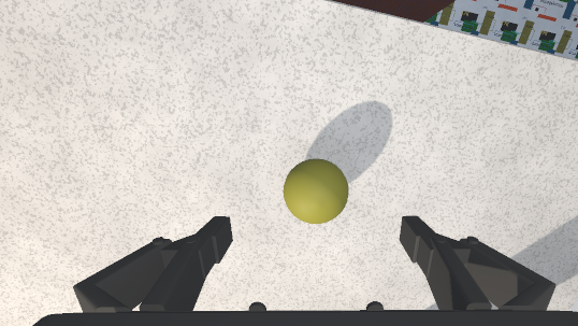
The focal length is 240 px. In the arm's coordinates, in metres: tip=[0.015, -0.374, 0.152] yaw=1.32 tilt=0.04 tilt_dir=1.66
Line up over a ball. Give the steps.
Ball: at (316, 190)
Spot straight below the gripper: (312, 186)
Offset right in the image ≈ 0.003 m
Offset up in the image ≈ -0.004 m
Image right, in the arm's axes = (cos(yaw), sin(yaw)) = (cos(1.32), sin(1.32)) = (0.248, 0.969)
Image up, in the arm's axes = (-sin(yaw), cos(yaw)) = (-0.969, 0.248)
Move = offset right × image right + offset up × image up = 0.003 × (0.248, 0.969) + (-0.004) × (-0.969, 0.248) = (0.005, 0.002) m
Goal = tip + move = (0.015, -0.374) + (0.005, 0.002) = (0.020, -0.372) m
Distance to move = √(0.005² + 0.002²) = 0.005 m
Lined up already (within 0.02 m)? 0.005 < 0.02, so yes
